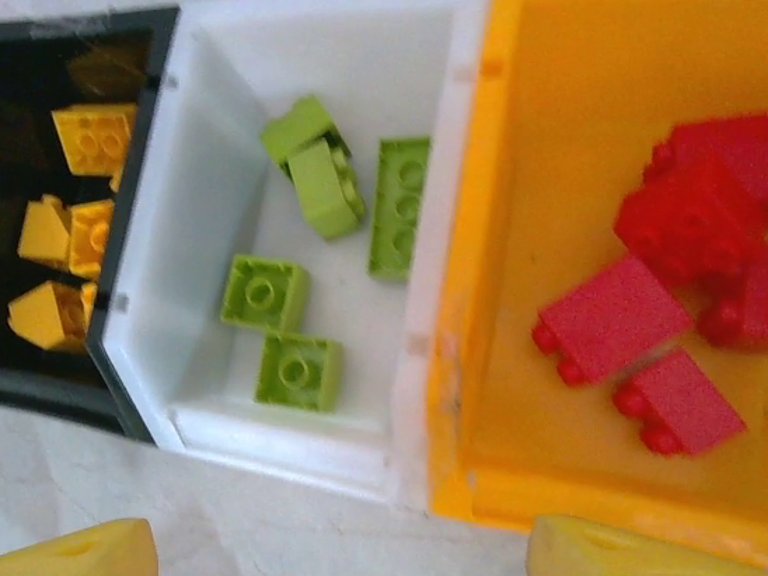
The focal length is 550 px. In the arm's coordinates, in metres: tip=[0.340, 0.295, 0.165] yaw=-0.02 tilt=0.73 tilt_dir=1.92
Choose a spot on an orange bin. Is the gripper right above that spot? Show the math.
Orange bin: pixel (587, 80)
Where the gripper would land: (430, 500)
Error right in the image ≈ 0.064 m
Error up in the image ≈ 0.143 m
Image right, in the arm's axes = (cos(yaw), sin(yaw)) = (cos(-0.02), sin(-0.02)) = (1.000, -0.020)
Image up, in the arm's axes = (-sin(yaw), cos(yaw)) = (0.020, 1.000)
Move = error right × image right + error up × image up = 0.064 × (1.000, -0.020) + 0.143 × (0.020, 1.000) = (0.067, 0.142) m
Goal = tip + move = (0.340, 0.295) + (0.067, 0.142) = (0.407, 0.437) m
Distance to move = √(0.067² + 0.142²) = 0.157 m
Lined up (within 0.02 m)? 0.157 ≥ 0.02, so no
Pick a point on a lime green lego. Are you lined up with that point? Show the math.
Lime green lego: pixel (401, 154)
Where the gripper would land: (430, 500)
Error right in the image ≈ -0.010 m
Error up in the image ≈ 0.147 m
Image right, in the arm's axes = (cos(yaw), sin(yaw)) = (cos(-0.02), sin(-0.02)) = (1.000, -0.020)
Image up, in the arm's axes = (-sin(yaw), cos(yaw)) = (0.020, 1.000)
Move = error right × image right + error up × image up = -0.010 × (1.000, -0.020) + 0.147 × (0.020, 1.000) = (-0.007, 0.147) m
Goal = tip + move = (0.340, 0.295) + (-0.007, 0.147) = (0.333, 0.442) m
Distance to move = √((-0.007)² + 0.147²) = 0.147 m
Lined up (within 0.02 m)? 0.147 ≥ 0.02, so no
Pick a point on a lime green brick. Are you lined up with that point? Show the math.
Lime green brick: pixel (307, 122)
Where the gripper would land: (430, 500)
Error right in the image ≈ -0.047 m
Error up in the image ≈ 0.158 m
Image right, in the arm's axes = (cos(yaw), sin(yaw)) = (cos(-0.02), sin(-0.02)) = (1.000, -0.020)
Image up, in the arm's axes = (-sin(yaw), cos(yaw)) = (0.020, 1.000)
Move = error right × image right + error up × image up = -0.047 × (1.000, -0.020) + 0.158 × (0.020, 1.000) = (-0.044, 0.159) m
Goal = tip + move = (0.340, 0.295) + (-0.044, 0.159) = (0.296, 0.454) m
Distance to move = √((-0.044)² + 0.159²) = 0.165 m
Lined up (within 0.02 m)? 0.165 ≥ 0.02, so no
